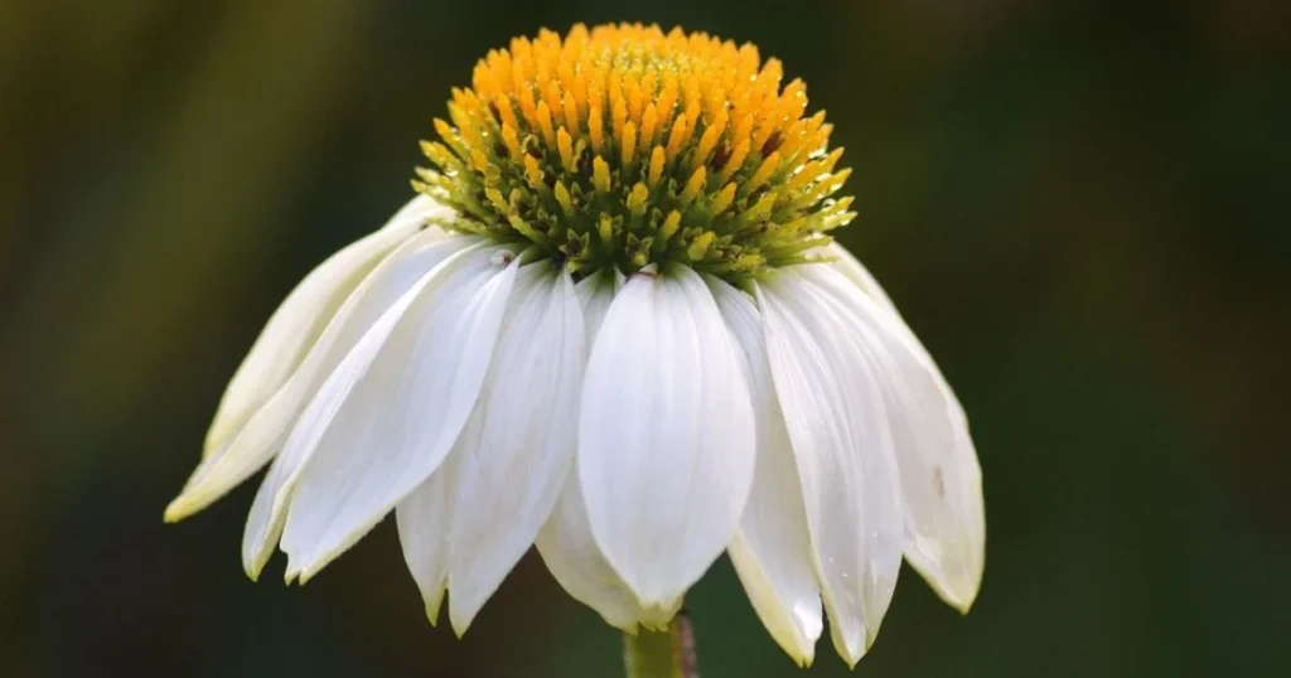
The drooping white petal at (839, 455) lies at a distance from the spot at (724, 226) of about 22 millimetres.
Seen from the camera, the spot at (724, 226) lies at a depth of 135 millimetres.
Comparing how far the spot at (658, 518) and the spot at (643, 166) are from the camera, the farther is the spot at (643, 166).
The actual distance between the spot at (658, 518) and the spot at (825, 556) is close to 14 millimetres.
From where the picture was taken, the drooping white petal at (839, 455) is about 125 millimetres away.
